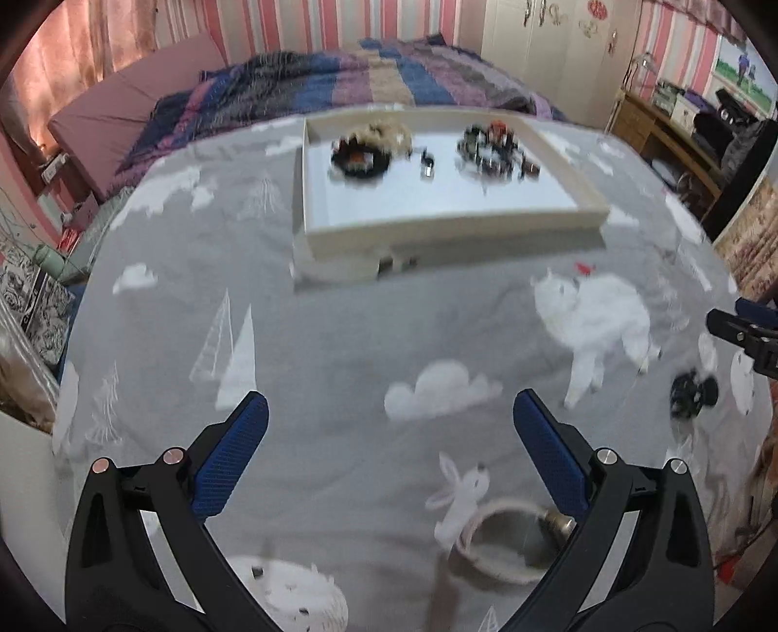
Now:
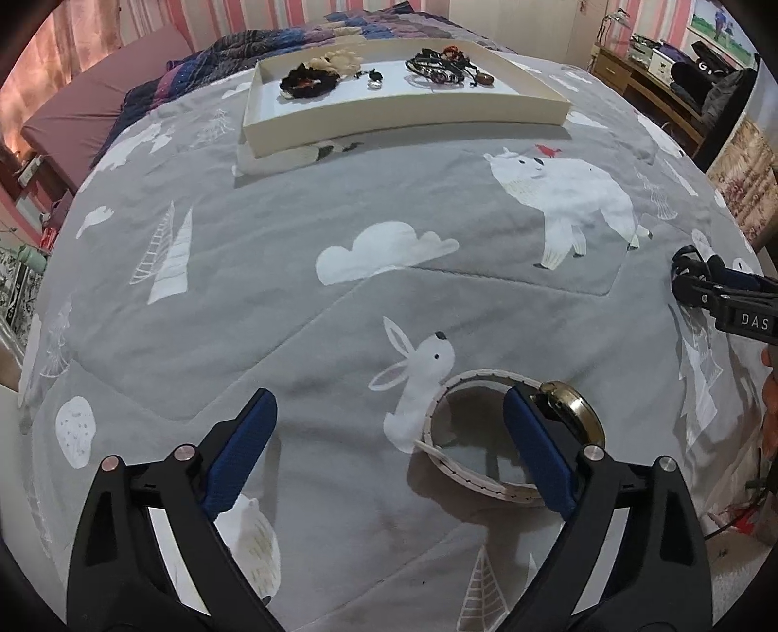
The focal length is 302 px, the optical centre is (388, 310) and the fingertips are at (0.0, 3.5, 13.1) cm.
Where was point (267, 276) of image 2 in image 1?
[339, 405]
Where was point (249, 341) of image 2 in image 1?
[325, 462]
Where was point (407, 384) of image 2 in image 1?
[453, 503]
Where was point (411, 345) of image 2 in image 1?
[458, 475]
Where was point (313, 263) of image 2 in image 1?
[381, 400]
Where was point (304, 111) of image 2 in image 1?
[368, 226]
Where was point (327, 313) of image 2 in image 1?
[393, 446]
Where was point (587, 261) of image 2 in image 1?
[601, 394]
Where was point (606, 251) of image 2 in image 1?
[618, 380]
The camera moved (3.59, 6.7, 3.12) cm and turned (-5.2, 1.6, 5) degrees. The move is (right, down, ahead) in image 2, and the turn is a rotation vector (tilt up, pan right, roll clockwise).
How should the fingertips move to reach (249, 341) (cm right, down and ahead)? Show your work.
Match in image 1: (325, 462)
Lens distortion: too large to triangulate
Depth by eye ≈ 14.3 cm
Right of the camera ≈ -7.2 cm
Down from the camera ≈ 1.6 cm
From the fingertips = (right, down, depth) − fingertips = (-7.2, 1.6, 14.3) − (0.0, 3.5, 13.1) = (-7.2, -1.9, 1.2) cm
Between the fingers? no
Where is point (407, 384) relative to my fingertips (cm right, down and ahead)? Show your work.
Match in image 1: (453, 503)
Lens distortion: too large to triangulate
Depth by eye ≈ 13.4 cm
Right of the camera = (x − centre x) × depth ÷ focal length = (407 − 388) × 13.4 ÷ 302 = 0.8 cm
Down from the camera = (y − centre y) × depth ÷ focal length = (384 − 310) × 13.4 ÷ 302 = 3.3 cm
From the fingertips = (right, down, depth) − fingertips = (0.8, 3.3, 13.4) − (0.0, 3.5, 13.1) = (0.8, -0.2, 0.3) cm
Between the fingers? yes
